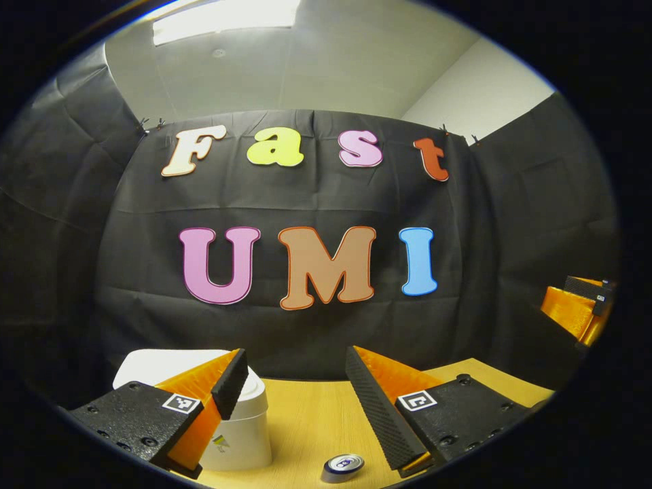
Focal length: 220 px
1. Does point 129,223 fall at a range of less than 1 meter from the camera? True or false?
true
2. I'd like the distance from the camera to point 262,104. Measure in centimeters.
167.1 centimeters
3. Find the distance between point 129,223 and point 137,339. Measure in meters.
0.558 meters
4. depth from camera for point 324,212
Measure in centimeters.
72.1 centimeters
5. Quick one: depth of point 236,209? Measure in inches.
27.2 inches
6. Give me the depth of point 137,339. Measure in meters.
0.533 meters
